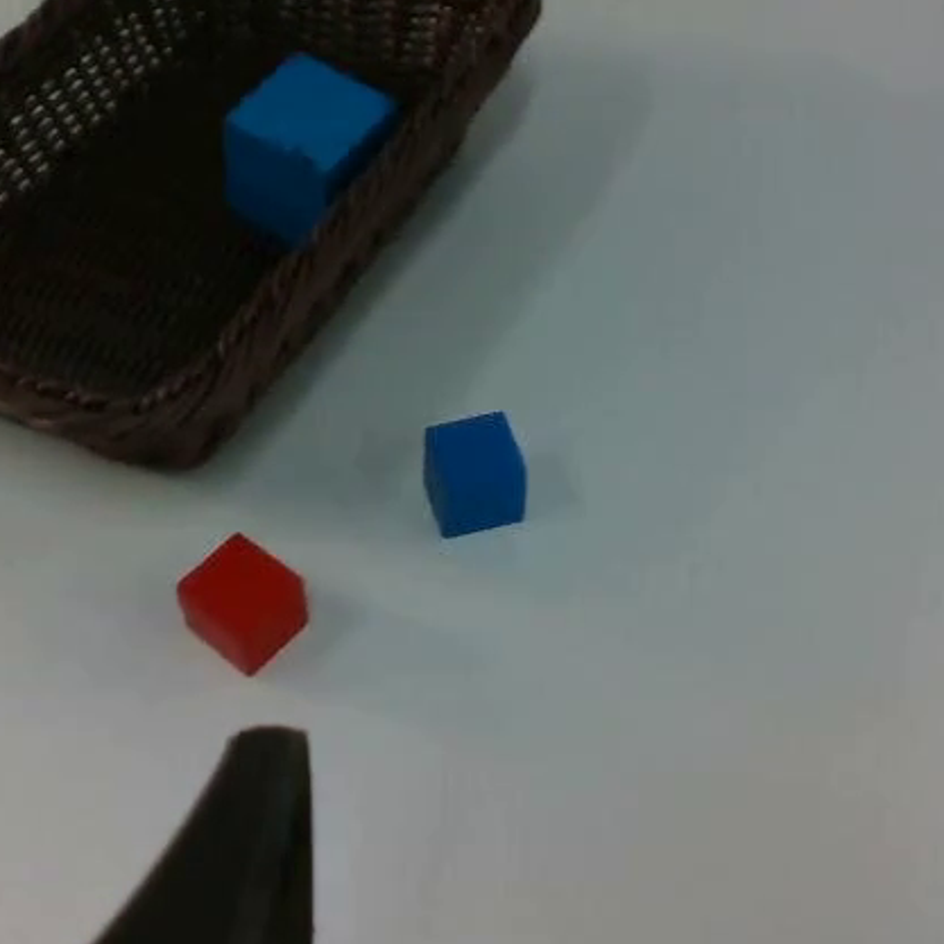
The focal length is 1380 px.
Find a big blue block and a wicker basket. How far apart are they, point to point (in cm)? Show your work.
Big blue block: pixel (311, 125), depth ≈ 52.3 cm
Wicker basket: pixel (35, 250), depth ≈ 56.6 cm
Gap across the image ≈ 12.1 cm
Depth gap = 56.6 - 52.3 = 4.3 cm
Distance = √(gap across the image² + depth gap²) = √(12.1² + 4.3²) = 12.8 cm
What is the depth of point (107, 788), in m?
0.425
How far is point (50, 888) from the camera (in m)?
0.406
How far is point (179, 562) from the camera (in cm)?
47.9
